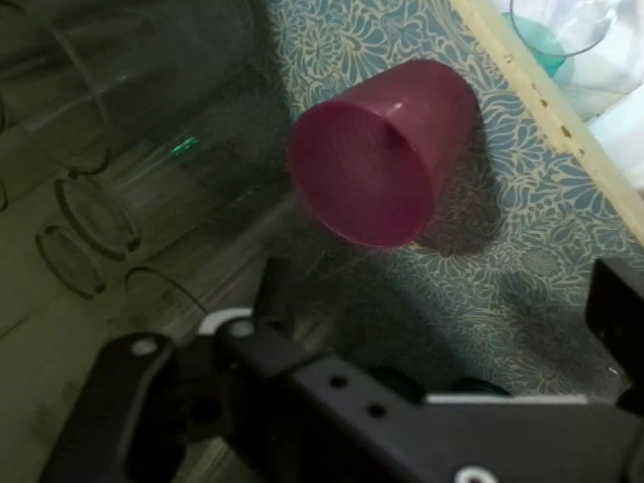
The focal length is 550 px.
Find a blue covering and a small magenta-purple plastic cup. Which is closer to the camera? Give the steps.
Blue covering: at (346, 4), depth ≈ 30.2 cm
Small magenta-purple plastic cup: at (450, 106), depth ≈ 26.3 cm
Depths: 26.3 < 30.2
Closer: small magenta-purple plastic cup
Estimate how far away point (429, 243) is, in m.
0.37
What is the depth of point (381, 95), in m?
0.24
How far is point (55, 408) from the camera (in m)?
0.37
